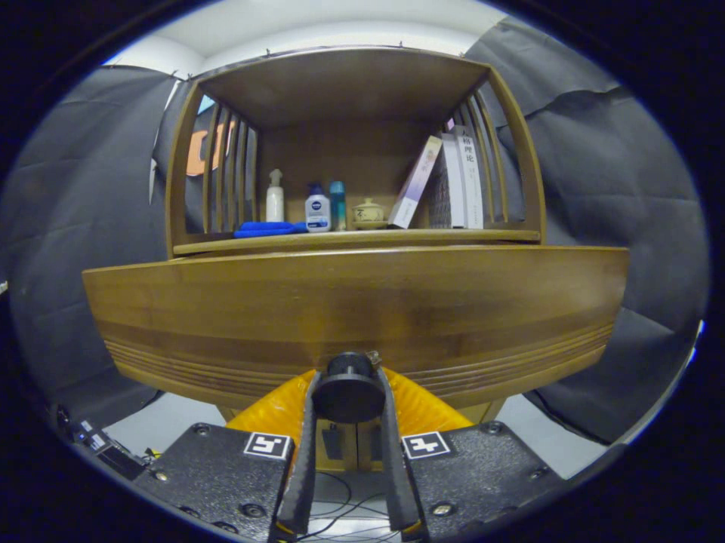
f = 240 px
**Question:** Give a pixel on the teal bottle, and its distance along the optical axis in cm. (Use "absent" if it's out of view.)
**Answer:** [337, 206], 57.7 centimetres

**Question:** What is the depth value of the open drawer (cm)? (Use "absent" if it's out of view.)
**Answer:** absent

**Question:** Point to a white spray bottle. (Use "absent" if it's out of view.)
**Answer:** [275, 197]

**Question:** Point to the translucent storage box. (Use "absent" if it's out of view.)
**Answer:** absent

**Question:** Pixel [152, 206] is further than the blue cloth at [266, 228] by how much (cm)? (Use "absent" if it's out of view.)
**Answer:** 33.2 centimetres.

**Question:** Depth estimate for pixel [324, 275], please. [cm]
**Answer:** 14.4 centimetres.

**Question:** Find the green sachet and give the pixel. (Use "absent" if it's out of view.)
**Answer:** absent

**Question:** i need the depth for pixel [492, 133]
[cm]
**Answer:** 33.0 centimetres.

